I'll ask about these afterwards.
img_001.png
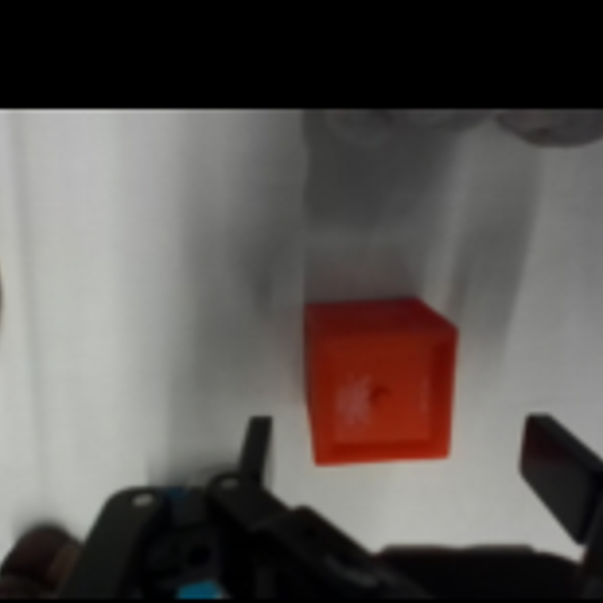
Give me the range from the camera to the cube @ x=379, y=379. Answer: 18 cm.
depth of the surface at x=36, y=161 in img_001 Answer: 21 cm.
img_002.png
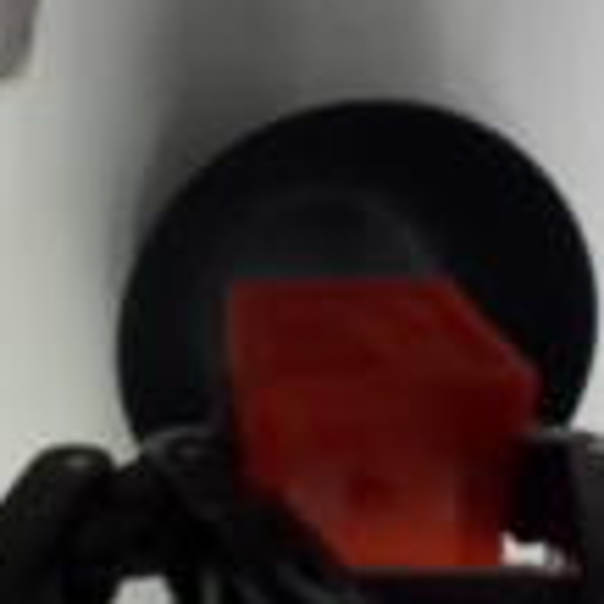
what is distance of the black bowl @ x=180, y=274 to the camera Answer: 26 cm.
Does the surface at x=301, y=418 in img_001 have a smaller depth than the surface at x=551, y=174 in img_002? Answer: Yes.
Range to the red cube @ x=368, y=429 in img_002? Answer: 12 cm.
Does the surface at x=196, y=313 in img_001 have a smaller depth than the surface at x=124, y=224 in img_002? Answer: Yes.
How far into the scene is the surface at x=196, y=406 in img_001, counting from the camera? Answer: 23 cm.
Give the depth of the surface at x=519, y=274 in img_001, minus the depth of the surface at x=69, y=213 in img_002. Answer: -5 cm.
